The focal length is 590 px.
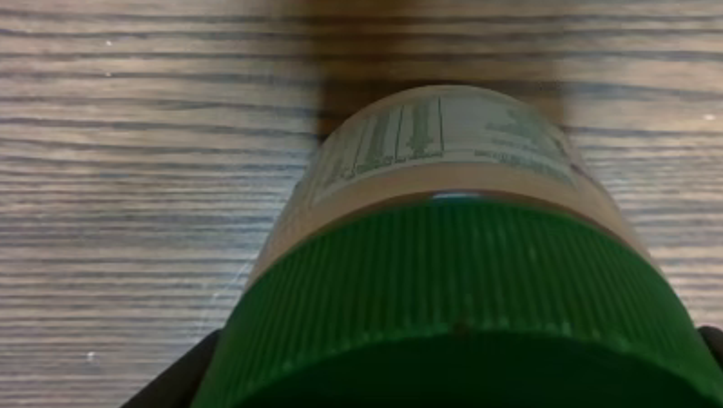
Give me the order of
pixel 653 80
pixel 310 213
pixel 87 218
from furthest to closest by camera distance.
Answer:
1. pixel 87 218
2. pixel 653 80
3. pixel 310 213

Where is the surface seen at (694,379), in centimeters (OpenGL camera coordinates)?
(3.6, -1.9, -6.1)

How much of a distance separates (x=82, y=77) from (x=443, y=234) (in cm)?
10.5

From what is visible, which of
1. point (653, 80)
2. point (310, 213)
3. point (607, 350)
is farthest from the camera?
point (653, 80)

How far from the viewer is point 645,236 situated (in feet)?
0.486

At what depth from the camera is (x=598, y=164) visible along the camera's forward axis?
0.139 m

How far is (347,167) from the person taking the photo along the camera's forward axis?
97mm

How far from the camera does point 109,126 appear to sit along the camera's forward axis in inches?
5.78

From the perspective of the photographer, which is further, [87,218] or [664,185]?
[87,218]

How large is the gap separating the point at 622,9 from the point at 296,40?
7.3 cm

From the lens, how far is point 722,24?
0.392 feet

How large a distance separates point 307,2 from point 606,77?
0.070 meters

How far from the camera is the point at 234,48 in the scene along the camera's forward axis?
0.134m

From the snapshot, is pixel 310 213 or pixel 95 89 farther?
pixel 95 89

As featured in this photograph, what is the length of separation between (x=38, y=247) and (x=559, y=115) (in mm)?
137

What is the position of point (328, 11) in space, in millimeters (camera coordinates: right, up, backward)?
(-7, 42, -128)

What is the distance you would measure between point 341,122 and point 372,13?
2.7cm

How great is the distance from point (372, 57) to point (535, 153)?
0.051 meters

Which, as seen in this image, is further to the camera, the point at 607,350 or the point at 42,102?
the point at 42,102

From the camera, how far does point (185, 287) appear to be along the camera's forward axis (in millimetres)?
169

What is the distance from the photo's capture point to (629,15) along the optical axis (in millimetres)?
121

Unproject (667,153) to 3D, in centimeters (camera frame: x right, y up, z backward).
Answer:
(7.6, 1.2, -13.6)

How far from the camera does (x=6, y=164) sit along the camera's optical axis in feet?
0.507
